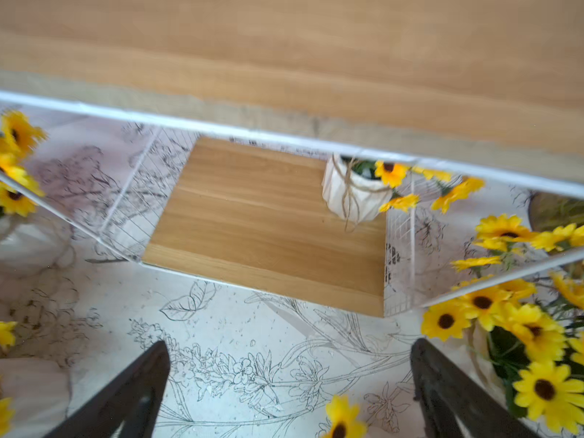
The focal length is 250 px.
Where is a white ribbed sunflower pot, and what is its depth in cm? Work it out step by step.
Pixel: (355, 198)
Opposite edges: (324, 177), (379, 210)
Apparent size = √((379 - 324)² + (210 - 177)²) = 64 px
Actual size ≈ 7.7 cm
Depth = focal length × actual size / apparent size = 250 × 7.7 / 64 = 30.1 cm
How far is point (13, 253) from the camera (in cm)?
26.2
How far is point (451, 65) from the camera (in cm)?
8.0
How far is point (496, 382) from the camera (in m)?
0.194
